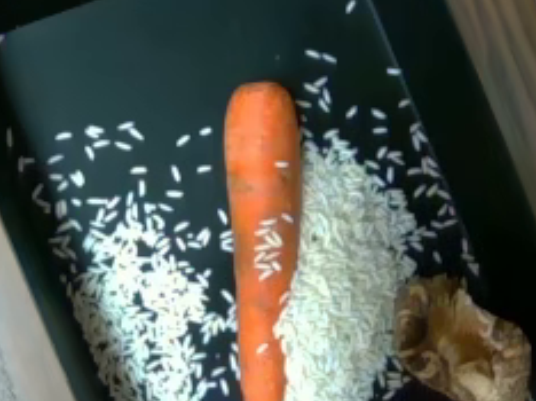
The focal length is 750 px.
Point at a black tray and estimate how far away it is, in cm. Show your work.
Location: (182, 8)
Edge pixels: (56, 345), (509, 159)
Span in the image = √((509 - 56)² + (345 - 159)²) = 490 px
Actual span ≈ 19.6 cm
Distance from the camera = focal length · actual span / span in the image = 750 · 19.6 / 490 = 30.0 cm
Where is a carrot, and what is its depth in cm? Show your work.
Location: (264, 136)
Edge pixels: (235, 256), (296, 253)
Span in the image = √((296 - 235)² + (256 - 253)²) = 61 px
Actual span ≈ 2.4 cm
Distance from the camera = focal length · actual span / span in the image = 750 · 2.4 / 61 = 29.5 cm
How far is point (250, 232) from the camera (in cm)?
29.1
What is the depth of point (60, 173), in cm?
30.3
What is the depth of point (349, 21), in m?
0.32
